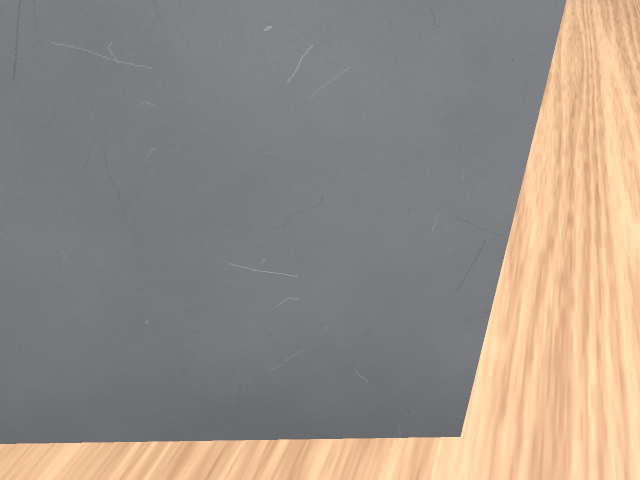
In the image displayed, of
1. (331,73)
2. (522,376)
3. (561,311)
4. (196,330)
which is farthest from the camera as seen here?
(561,311)

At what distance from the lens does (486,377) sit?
22.7 cm

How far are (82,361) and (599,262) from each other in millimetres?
223

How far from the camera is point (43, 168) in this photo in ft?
0.48

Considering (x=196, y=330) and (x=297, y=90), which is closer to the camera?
(x=297, y=90)

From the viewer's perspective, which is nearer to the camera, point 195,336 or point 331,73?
point 331,73

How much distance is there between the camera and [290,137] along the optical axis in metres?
0.15

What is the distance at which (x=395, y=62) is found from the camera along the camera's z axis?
138 millimetres

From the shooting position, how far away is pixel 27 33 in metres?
0.13

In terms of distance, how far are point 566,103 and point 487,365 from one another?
11.74 inches

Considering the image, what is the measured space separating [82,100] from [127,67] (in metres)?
0.01

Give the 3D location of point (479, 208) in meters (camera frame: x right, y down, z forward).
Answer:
(0.039, -0.008, 0.159)

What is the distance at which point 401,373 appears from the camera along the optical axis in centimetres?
18.7

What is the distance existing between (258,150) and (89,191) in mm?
40

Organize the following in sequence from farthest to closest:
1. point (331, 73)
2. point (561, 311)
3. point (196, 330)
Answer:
point (561, 311) > point (196, 330) > point (331, 73)

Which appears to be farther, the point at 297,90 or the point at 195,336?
the point at 195,336

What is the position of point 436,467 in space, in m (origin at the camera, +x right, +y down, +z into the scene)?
(0.035, 0.068, 0.193)

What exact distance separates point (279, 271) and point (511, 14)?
8.0cm

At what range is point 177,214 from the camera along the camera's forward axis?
0.507 feet

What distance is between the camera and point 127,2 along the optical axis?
128 millimetres

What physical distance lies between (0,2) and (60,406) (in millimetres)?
112

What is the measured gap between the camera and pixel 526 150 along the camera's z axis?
15.1 centimetres

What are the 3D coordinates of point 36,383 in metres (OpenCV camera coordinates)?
(-0.079, 0.040, 0.181)
